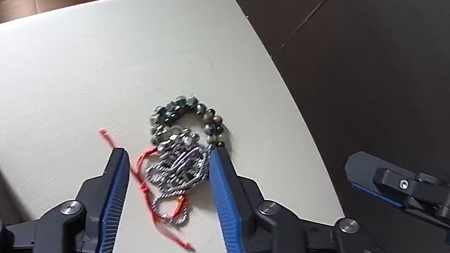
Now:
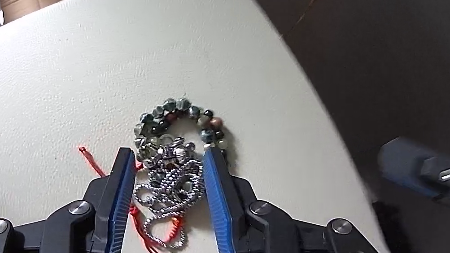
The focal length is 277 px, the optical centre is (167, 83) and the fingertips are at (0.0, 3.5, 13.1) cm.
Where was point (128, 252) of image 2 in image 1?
[137, 225]
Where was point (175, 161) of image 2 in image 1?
[184, 147]
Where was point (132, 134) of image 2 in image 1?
[148, 122]
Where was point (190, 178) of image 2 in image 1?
[195, 162]
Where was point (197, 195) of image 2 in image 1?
[200, 177]
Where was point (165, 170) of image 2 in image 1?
[177, 152]
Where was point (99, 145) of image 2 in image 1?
[119, 129]
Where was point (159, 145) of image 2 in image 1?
[171, 133]
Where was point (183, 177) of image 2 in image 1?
[190, 161]
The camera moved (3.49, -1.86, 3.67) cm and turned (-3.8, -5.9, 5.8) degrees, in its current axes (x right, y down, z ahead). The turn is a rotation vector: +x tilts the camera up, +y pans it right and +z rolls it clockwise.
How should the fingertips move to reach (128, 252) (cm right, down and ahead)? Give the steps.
In image 1: (137, 225)
Lens distortion: too large to triangulate
Depth ≈ 16.4 cm
Right of the camera ≈ -2.7 cm
Down from the camera ≈ 11.6 cm
From the fingertips = (right, down, depth) - fingertips = (-2.7, 11.6, 16.4) - (0.0, 3.5, 13.1) = (-2.7, 8.1, 3.3) cm
If I closed now, would that point be between the fingertips? no
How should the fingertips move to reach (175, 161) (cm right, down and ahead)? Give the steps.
In image 1: (184, 147)
Lens distortion: small
Without the rotation = (184, 147) rotated by (3.8, 5.9, -5.8) degrees = (218, 125)
Shift in x = 218 - 175 = 43 px
Pixels from centre = 218 - 167 = 51 px
Depth = (focal length × move right - pixels from centre × move ahead) / shift = (277 × 3.49 - 51 × 3.67) / 43 = (966.73 - 187.17) / 43 = 779.56 / 43 = 18.1 cm
Right of the camera = (x - centre x) × depth / focal length = (175 - 167) × 18.1 / 277 = 0.5 cm
Down from the camera = (y - centre y) × depth / focal length = (161 - 83) × 18.1 / 277 = 5.1 cm
From the fingertips = (right, down, depth) - fingertips = (0.5, 5.1, 18.1) - (0.0, 3.5, 13.1) = (0.5, 1.6, 5.0) cm
If I closed now, would that point be between the fingertips? no
